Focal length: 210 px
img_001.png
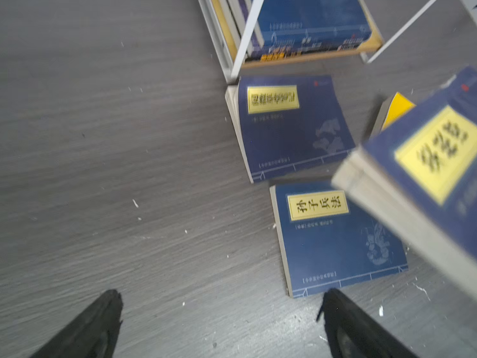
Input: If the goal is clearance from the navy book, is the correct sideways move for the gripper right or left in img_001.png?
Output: Left
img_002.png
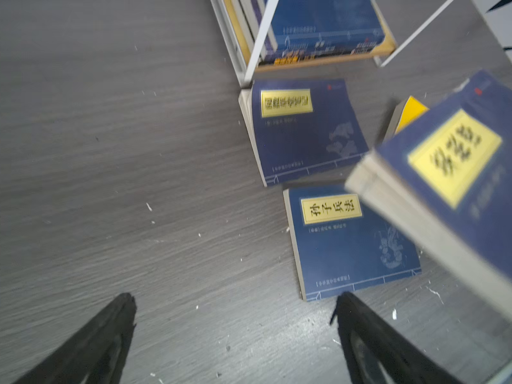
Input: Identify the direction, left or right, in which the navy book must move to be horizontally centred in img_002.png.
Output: Left
